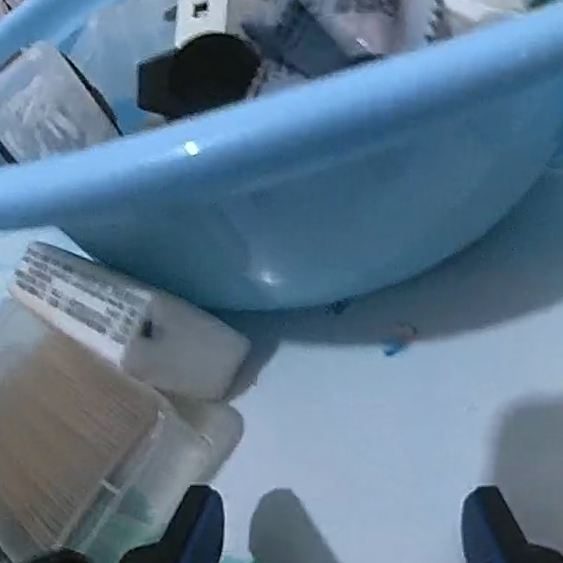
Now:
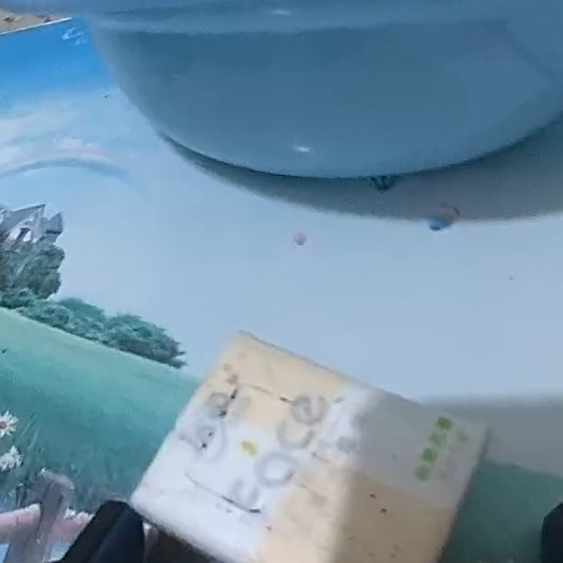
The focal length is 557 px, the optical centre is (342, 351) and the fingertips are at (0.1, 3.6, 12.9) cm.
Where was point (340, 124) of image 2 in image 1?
[277, 264]
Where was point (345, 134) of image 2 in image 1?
[285, 272]
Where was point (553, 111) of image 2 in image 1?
[520, 190]
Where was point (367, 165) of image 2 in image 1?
[318, 294]
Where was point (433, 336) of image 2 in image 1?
[386, 480]
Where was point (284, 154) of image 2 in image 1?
[231, 294]
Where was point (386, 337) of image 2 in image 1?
[339, 485]
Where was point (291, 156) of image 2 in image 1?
[238, 295]
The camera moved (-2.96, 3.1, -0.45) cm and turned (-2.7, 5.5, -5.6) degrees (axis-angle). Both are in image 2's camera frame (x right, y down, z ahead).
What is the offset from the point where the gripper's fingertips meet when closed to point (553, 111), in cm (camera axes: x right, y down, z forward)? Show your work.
Match in image 1: (520, 190)
Lens distortion: too large to triangulate
Estimated depth ≈ 16.2 cm
Right of the camera ≈ 6.9 cm
Down from the camera ≈ -7.9 cm
Offset = (right, down, depth) − fingertips = (6.9, -7.9, 16.2) − (0.1, 3.6, 12.9) = (6.8, -11.5, 3.3) cm
Between the fingers? no
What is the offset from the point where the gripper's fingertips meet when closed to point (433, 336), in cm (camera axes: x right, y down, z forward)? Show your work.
Match in image 1: (386, 480)
Lens distortion: small
Without the rotation = (386, 480) rotated by (2.7, -5.5, 5.6) degrees = (321, 453)
Shift in y = 453 − 336 = 117 px
Pixels from centre = 453 − 351 = 102 px
Depth = (focal length × move down − pixels from centre × move ahead) ÷ shift = (557 × 3.1 − 102 × (-0.45)) ÷ 117 = (1726.7 − (-45.9)) ÷ 117 = 1772.6 ÷ 117 = 15.2 cm
Right of the camera = (x − centre x) × depth ÷ focal length = (433 − 342) × 15.2 ÷ 557 = 2.5 cm
Down from the camera = (y − centre y) × depth ÷ focal length = (336 − 351) × 15.2 ÷ 557 = -0.4 cm
Offset = (right, down, depth) − fingertips = (2.5, -0.4, 15.2) − (0.1, 3.6, 12.9) = (2.4, -4.0, 2.3) cm
Between the fingers? no
